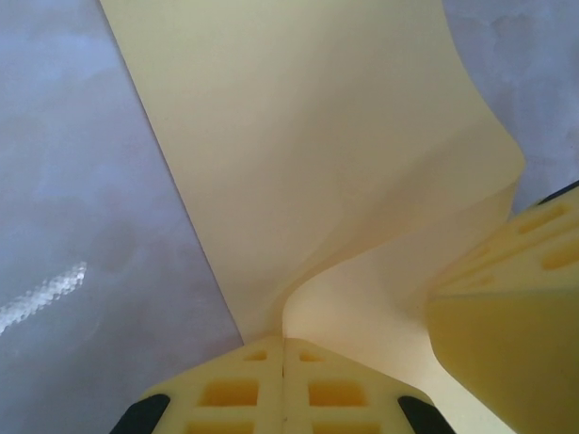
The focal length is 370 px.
the spot at 325,316 z-depth	10 cm
the spot at 549,28 range from camera	13 cm
d(the spot at 325,316, the spot at 122,377)	5 cm
the spot at 159,362 z-depth	9 cm
Distance (the spot at 329,152, the spot at 125,199)	5 cm
the spot at 329,152 range from camera	10 cm
